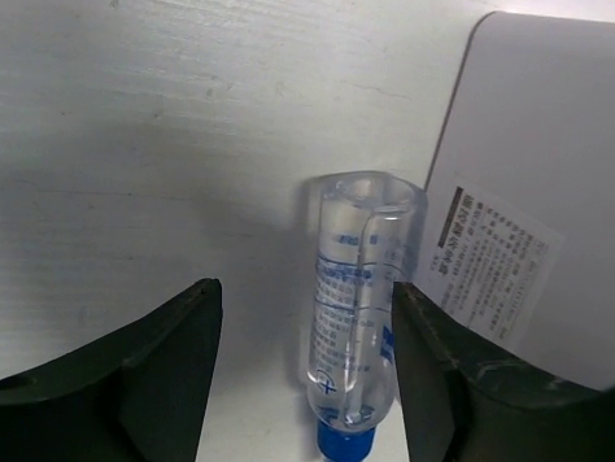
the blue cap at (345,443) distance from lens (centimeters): 19
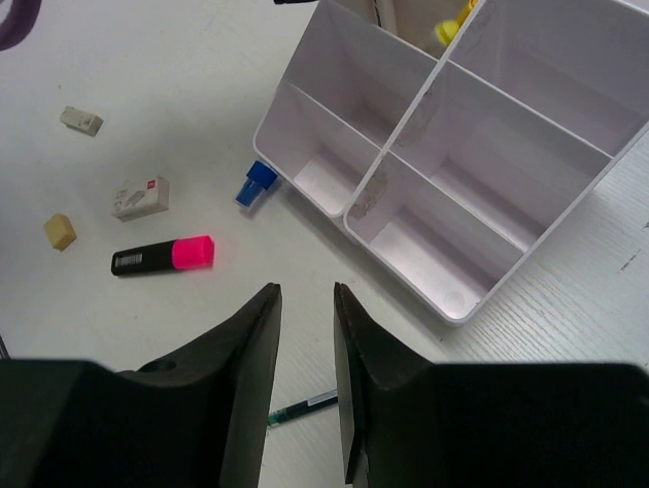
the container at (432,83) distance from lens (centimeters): 21
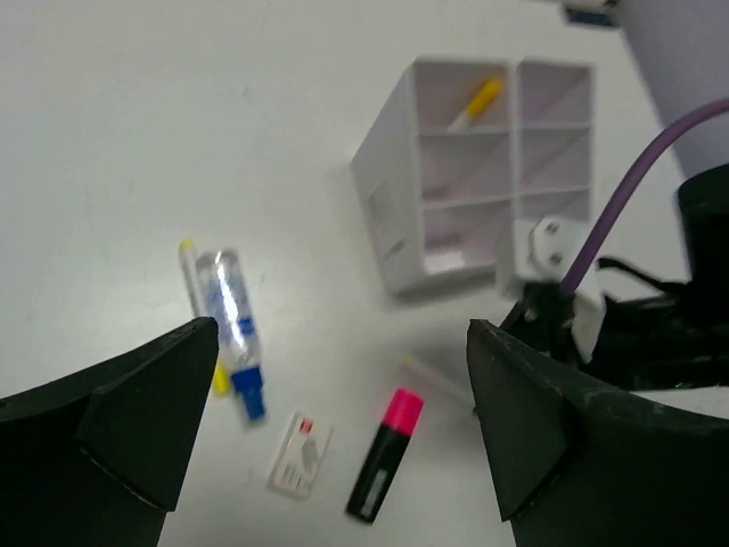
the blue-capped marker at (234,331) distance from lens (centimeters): 33
